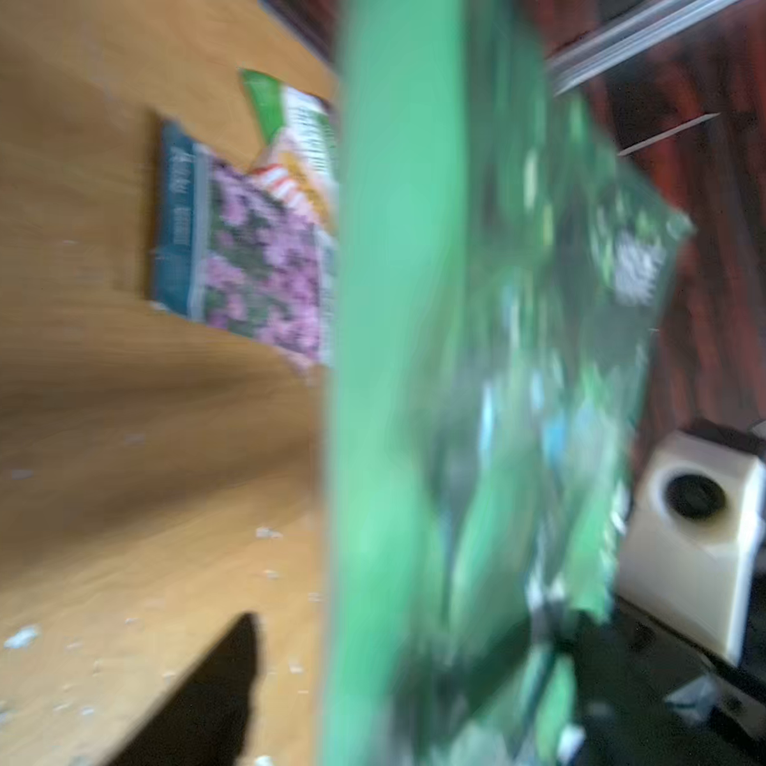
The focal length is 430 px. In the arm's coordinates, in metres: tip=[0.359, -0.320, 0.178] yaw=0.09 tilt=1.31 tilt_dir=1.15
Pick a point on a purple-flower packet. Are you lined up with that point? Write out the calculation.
Purple-flower packet: pixel (256, 265)
Going straight down, the gripper lands at: (34, 645)
Gap right in the image: about 0.042 m
Gap up in the image: about 0.211 m
Image right, in the arm's axes = (cos(yaw), sin(yaw)) = (cos(0.09), sin(0.09)) = (0.996, 0.090)
Image up, in the arm's axes = (-sin(yaw), cos(yaw)) = (-0.090, 0.996)
Move = gap right * image right + gap up * image up = 0.042 * (0.996, 0.090) + 0.211 * (-0.090, 0.996) = (0.023, 0.214) m
New position = tip + move = (0.359, -0.320) + (0.023, 0.214) = (0.382, -0.106) m
Length of the move = sqrt(0.023^2 + 0.214^2) = 0.215 m
Lined up (within 0.02 m)? 0.215 >= 0.02, so no
